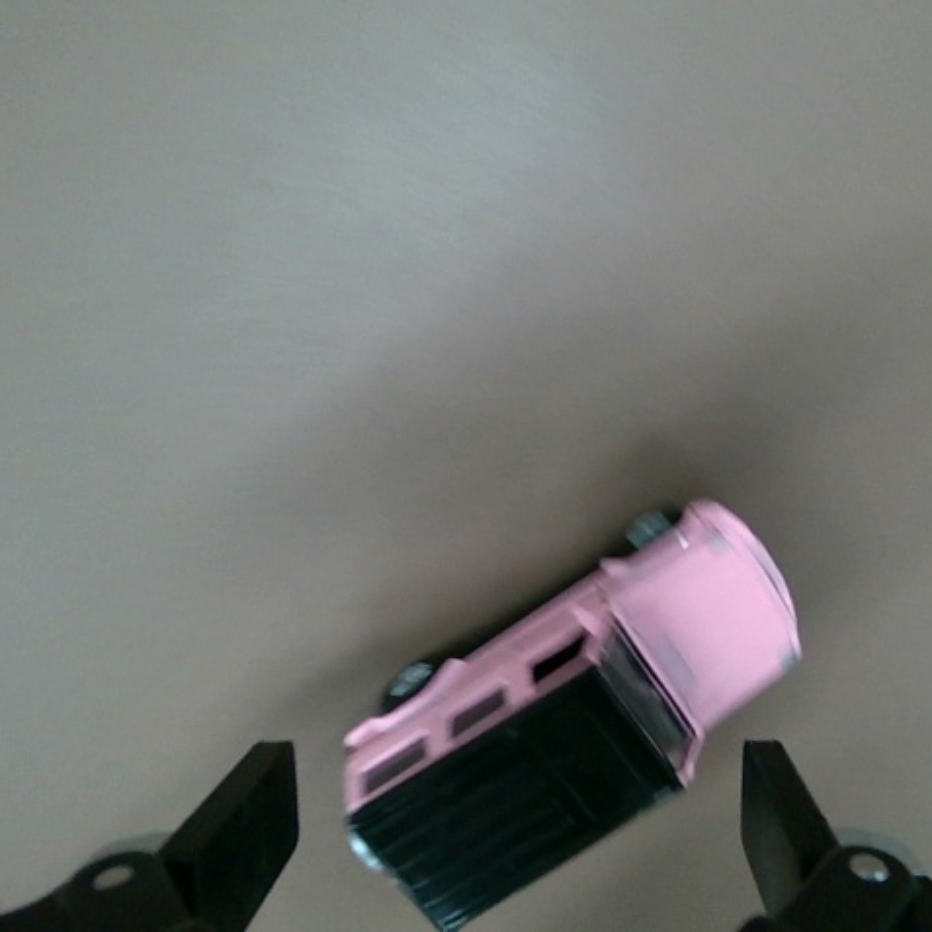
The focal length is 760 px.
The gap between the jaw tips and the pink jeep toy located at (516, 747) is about 1.4 cm.
